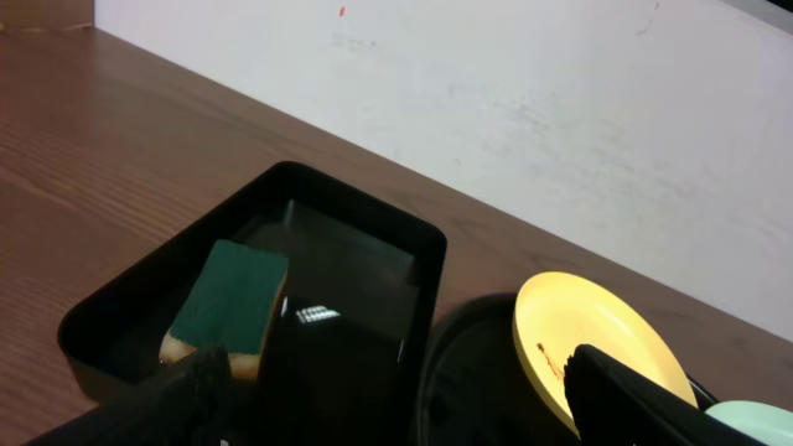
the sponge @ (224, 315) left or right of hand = left
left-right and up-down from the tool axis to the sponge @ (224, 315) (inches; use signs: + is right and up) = -4, -3
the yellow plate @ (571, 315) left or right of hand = right
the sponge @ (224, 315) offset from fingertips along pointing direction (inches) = 5
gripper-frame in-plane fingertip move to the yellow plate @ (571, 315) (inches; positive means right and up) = 7, -8
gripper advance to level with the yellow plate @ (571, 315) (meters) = 0.26
